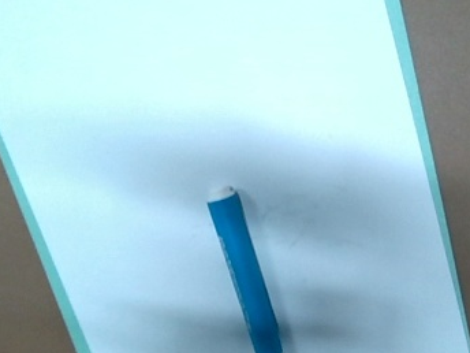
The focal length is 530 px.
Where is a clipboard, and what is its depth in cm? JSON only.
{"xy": [89, 89], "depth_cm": 27.4}
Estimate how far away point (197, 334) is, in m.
0.30
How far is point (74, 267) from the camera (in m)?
0.30
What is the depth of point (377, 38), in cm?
26.3
